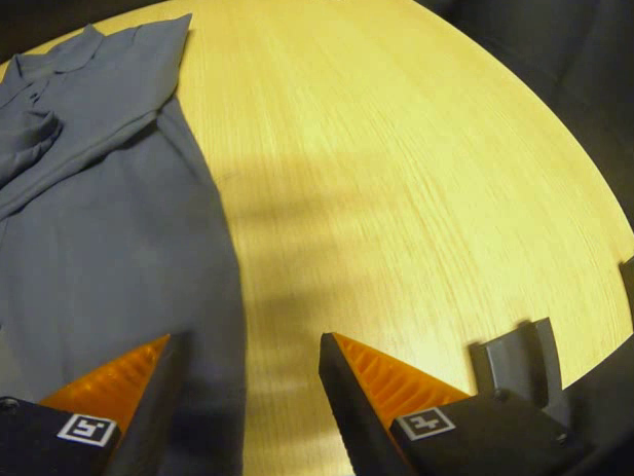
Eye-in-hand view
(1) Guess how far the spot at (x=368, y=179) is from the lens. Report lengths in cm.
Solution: around 23.0 cm
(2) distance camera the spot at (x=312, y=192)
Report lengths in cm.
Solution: around 22.4 cm
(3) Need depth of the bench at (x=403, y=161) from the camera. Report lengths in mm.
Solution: around 238 mm
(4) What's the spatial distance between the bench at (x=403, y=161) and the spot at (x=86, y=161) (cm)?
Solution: around 24.8 cm
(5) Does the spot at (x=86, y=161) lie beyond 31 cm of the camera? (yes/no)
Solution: no
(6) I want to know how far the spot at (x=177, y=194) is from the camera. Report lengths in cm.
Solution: around 20.9 cm
